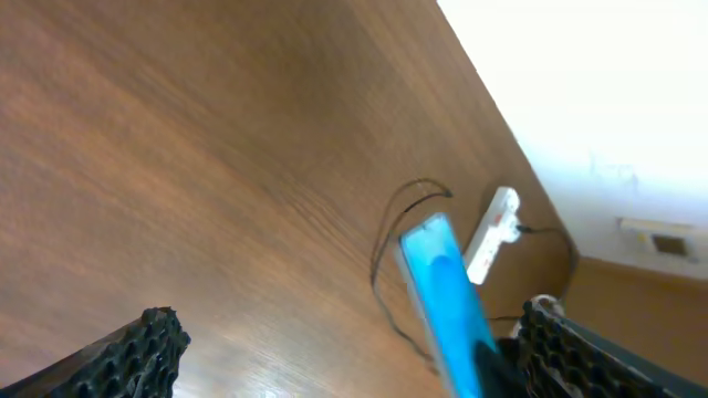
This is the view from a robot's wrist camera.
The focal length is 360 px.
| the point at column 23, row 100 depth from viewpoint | 305 millimetres |
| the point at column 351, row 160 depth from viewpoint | 514 millimetres |
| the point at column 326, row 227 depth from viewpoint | 501 millimetres |
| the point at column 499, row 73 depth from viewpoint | 632 millimetres |
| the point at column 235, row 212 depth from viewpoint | 423 millimetres |
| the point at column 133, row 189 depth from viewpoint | 359 millimetres |
